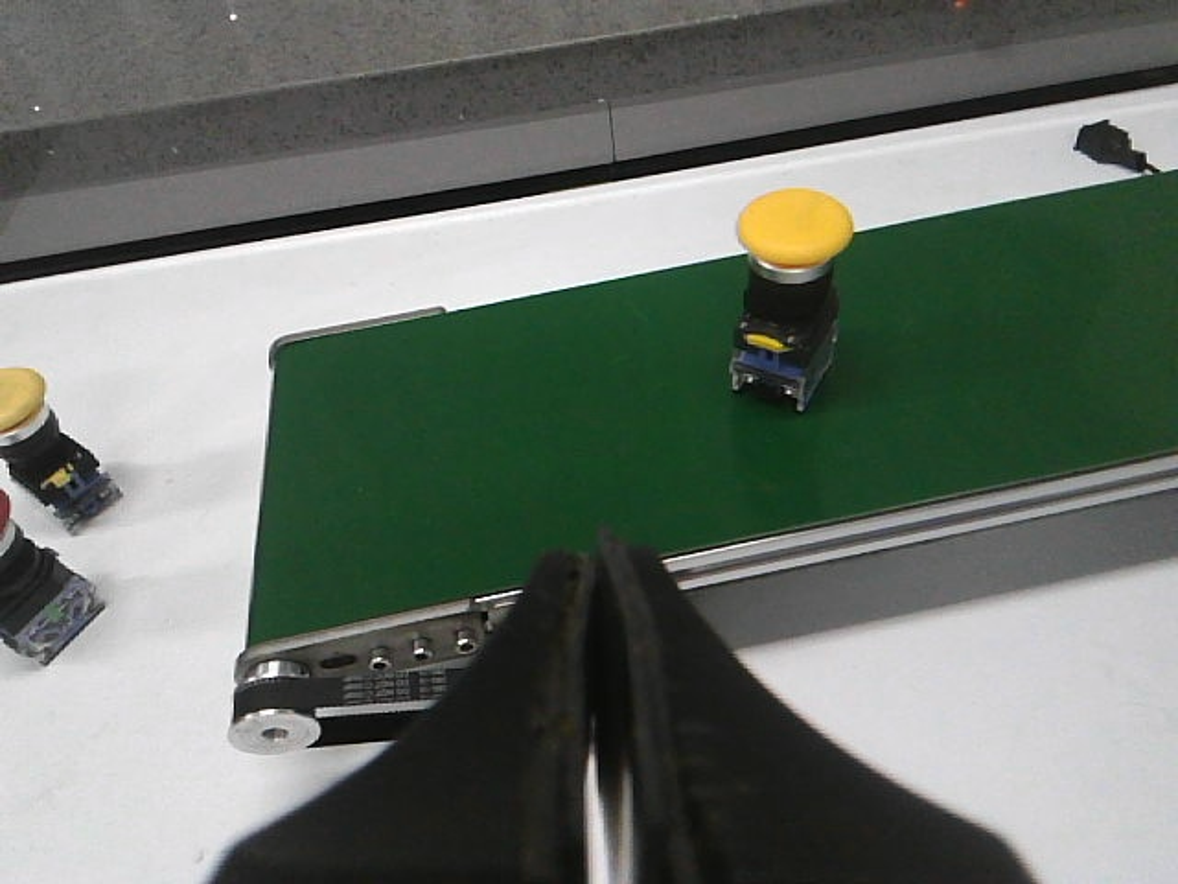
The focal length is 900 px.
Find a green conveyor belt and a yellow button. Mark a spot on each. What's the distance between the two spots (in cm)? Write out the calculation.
Green conveyor belt: pixel (464, 442), depth: about 35.1 cm
Yellow button: pixel (792, 229), depth: about 29.0 cm
Gap across the image: about 13.4 cm
Depth gap = 35.1 - 29.0 = 6.1 cm
Straight-line distance = sqrt(gap across the image^2 + depth gap^2) = sqrt(13.4^2 + 6.1^2) = 14.7 cm
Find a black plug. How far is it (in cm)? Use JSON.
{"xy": [1101, 142], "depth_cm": 54.0}
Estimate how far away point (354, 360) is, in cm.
38.9
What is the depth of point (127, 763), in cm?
34.6
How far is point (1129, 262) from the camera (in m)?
0.380
